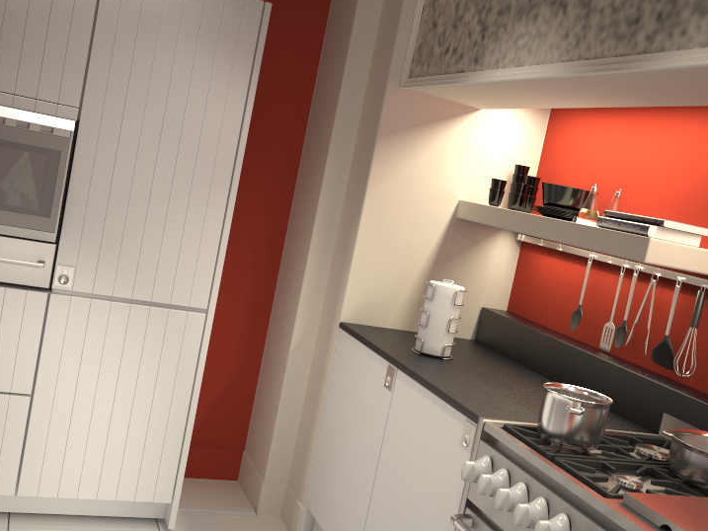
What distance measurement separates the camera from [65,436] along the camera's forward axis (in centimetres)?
356

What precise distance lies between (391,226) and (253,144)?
0.91 meters

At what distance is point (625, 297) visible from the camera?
3.38 m

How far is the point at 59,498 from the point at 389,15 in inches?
99.3

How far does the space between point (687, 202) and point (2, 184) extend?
2.53m

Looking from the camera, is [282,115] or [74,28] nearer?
[74,28]

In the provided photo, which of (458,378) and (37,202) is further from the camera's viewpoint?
(37,202)

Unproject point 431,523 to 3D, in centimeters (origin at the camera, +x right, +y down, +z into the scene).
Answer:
(25, 84, 285)

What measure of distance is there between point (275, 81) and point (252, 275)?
0.98 meters

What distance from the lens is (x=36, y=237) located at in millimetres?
3392

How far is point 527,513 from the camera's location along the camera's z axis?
2.23 meters

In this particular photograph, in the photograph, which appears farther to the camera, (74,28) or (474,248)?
(474,248)

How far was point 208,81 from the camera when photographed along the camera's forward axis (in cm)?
352

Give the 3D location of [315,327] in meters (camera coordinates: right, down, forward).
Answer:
(-0.18, 0.29, 4.16)

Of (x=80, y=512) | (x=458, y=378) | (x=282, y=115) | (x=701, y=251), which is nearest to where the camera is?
(x=701, y=251)

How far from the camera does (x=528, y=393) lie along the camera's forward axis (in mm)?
3142

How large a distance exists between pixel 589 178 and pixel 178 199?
1.73 metres

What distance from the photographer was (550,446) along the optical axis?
2.53 meters

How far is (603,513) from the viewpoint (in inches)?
80.4

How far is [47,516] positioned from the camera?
3718 mm

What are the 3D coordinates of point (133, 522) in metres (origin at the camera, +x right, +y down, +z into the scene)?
(-0.95, 1.12, 3.82)

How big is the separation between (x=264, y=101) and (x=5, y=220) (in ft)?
4.86

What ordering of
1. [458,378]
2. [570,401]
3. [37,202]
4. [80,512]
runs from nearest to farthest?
[570,401]
[458,378]
[37,202]
[80,512]
